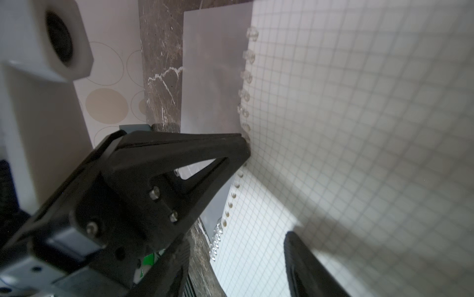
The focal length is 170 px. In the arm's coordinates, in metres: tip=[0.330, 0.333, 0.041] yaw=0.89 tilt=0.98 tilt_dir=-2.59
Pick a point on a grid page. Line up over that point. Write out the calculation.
Grid page: at (358, 119)
Where the gripper would land: (270, 224)
Gap right in the image ≈ 0.044 m
Gap up in the image ≈ 0.065 m
Image right, in the arm's axes = (cos(yaw), sin(yaw)) = (cos(0.89), sin(0.89)) = (0.629, 0.777)
Image up, in the arm's axes = (-sin(yaw), cos(yaw)) = (-0.777, 0.629)
Move = gap right × image right + gap up × image up = 0.044 × (0.629, 0.777) + 0.065 × (-0.777, 0.629) = (-0.023, 0.075) m
Target = tip + move = (0.330, 0.333) + (-0.023, 0.075) = (0.307, 0.408) m
Distance to move = √((-0.023)² + 0.075²) = 0.078 m
Lined up already (within 0.02 m)? 0.078 ≥ 0.02, so no
